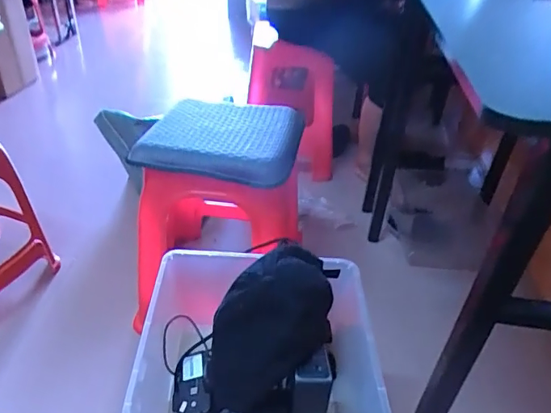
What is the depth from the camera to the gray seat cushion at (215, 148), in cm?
98.4
